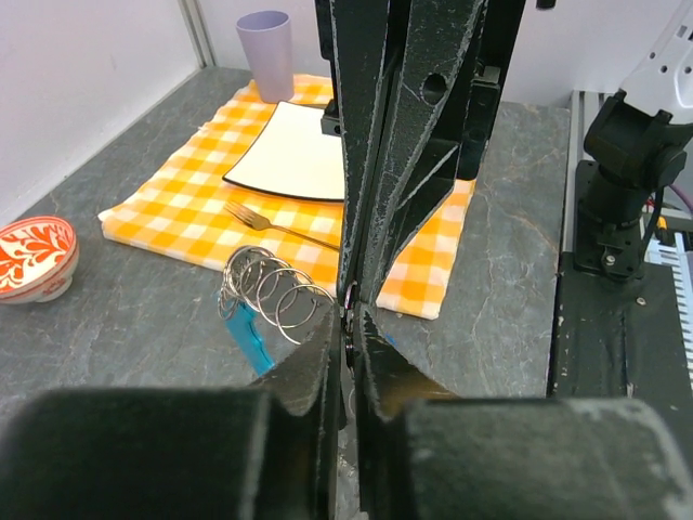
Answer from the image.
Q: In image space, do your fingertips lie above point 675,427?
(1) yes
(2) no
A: 1
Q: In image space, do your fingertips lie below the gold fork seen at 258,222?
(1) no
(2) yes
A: 2
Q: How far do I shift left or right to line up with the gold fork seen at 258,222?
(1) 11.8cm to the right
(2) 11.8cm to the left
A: 2
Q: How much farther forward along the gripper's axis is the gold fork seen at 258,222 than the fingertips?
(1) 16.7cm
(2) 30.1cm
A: 2
